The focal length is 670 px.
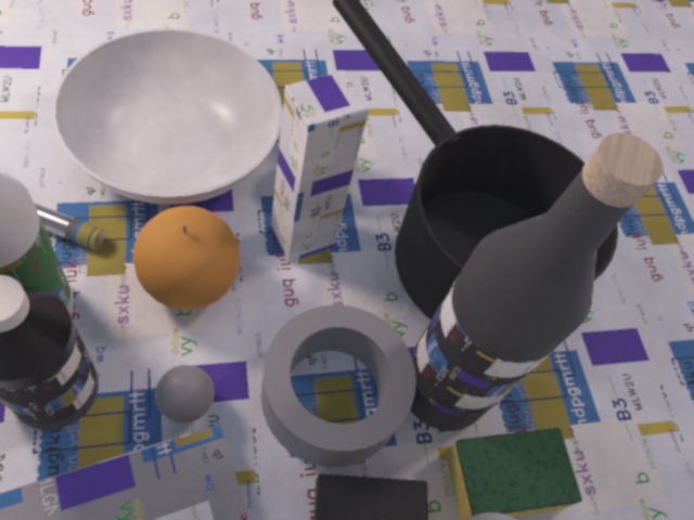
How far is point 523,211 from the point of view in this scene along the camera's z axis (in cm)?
65.6

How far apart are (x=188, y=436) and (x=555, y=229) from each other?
0.980ft

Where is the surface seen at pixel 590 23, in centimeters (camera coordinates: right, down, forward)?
(30.4, -29.6, 83.0)

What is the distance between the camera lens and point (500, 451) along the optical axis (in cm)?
49.8

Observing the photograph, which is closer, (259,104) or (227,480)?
(227,480)

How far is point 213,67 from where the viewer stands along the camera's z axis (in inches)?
25.54

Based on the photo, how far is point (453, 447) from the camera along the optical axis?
503 mm

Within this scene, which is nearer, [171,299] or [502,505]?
[502,505]

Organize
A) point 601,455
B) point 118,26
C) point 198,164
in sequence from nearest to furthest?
1. point 601,455
2. point 198,164
3. point 118,26

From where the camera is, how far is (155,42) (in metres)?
0.633

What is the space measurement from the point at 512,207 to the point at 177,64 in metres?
0.357

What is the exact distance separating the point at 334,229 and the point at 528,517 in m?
0.278

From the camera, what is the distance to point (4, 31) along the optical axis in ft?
2.219

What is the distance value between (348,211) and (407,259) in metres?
0.089

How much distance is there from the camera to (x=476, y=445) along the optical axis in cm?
49.7

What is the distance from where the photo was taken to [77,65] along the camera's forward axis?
59.2 centimetres

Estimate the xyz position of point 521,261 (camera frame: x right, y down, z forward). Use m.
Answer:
(0.094, 0.001, 0.360)

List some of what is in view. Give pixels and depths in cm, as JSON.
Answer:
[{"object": "sponge", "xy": [512, 473], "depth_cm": 49.0}, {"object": "box", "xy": [316, 163], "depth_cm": 47.7}, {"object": "bottle", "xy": [525, 289], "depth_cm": 36.2}]
